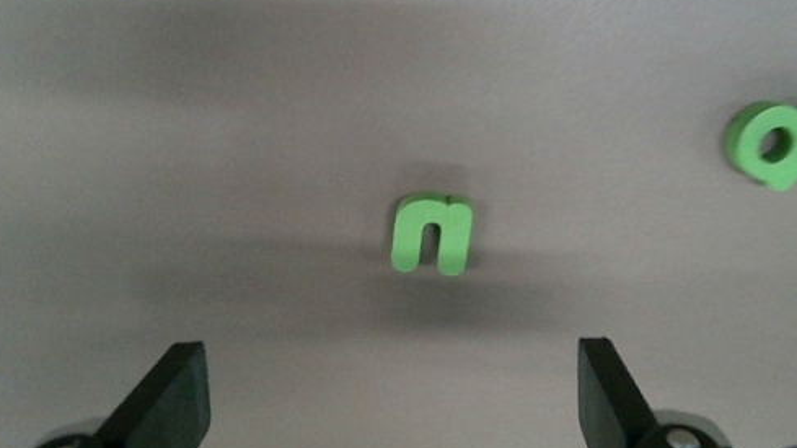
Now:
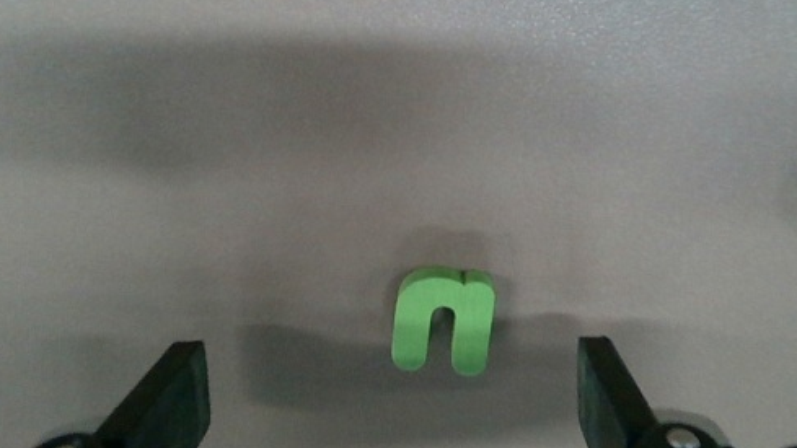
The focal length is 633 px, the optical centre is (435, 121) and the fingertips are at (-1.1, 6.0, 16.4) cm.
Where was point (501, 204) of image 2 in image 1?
[478, 143]
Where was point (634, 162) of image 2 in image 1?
[585, 111]
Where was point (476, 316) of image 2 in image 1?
[458, 231]
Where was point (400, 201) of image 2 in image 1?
[397, 140]
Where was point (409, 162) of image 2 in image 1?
[405, 108]
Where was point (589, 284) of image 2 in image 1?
[547, 207]
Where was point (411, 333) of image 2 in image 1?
[406, 243]
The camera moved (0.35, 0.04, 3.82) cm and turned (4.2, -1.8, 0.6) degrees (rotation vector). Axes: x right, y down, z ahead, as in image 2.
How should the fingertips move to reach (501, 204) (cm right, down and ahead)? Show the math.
Same point in image 1: (478, 143)
Lens distortion: small
Without the rotation = (478, 143) rotated by (-4.2, 1.8, -0.6) degrees = (499, 189)
Parallax in y = 189 − 204 = -15 px
Pixels from centre = 189 − 121 = 68 px
Depth = (focal length × move down − pixels from centre × move ahead) ÷ parallax = (633 × 0.04 − 68 × 3.82) ÷ (-15) = (25.32 − 259.76) ÷ (-15) = -234.44 ÷ (-15) = 15.6 cm
Right of the camera = (x − centre x) × depth ÷ focal length = (501 − 435) × 15.6 ÷ 633 = 1.6 cm
Down from the camera = (y − centre y) × depth ÷ focal length = (204 − 121) × 15.6 ÷ 633 = 2.0 cm
From the fingertips = (right, down, depth) − fingertips = (1.6, 2.0, 15.6) − (-1.1, 6.0, 16.4) = (2.7, -4.0, -0.8) cm
Between the fingers? no
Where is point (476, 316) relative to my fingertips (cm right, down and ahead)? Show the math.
Same point in image 1: (458, 231)
Lens distortion: small
Without the rotation = (458, 231) rotated by (-4.2, 1.8, -0.6) degrees = (480, 279)
Parallax in y = 279 − 316 = -37 px
Pixels from centre = 279 − 121 = 158 px
Depth = (focal length × move down − pixels from centre × move ahead) ÷ parallax = (633 × 0.04 − 158 × 3.82) ÷ (-37) = (25.32 − 603.56) ÷ (-37) = -578.24 ÷ (-37) = 15.6 cm
Right of the camera = (x − centre x) × depth ÷ focal length = (476 − 435) × 15.6 ÷ 633 = 1.0 cm
Down from the camera = (y − centre y) × depth ÷ focal length = (316 − 121) × 15.6 ÷ 633 = 4.8 cm
From the fingertips = (right, down, depth) − fingertips = (1.0, 4.8, 15.6) − (-1.1, 6.0, 16.4) = (2.1, -1.2, -0.8) cm
Between the fingers? maybe
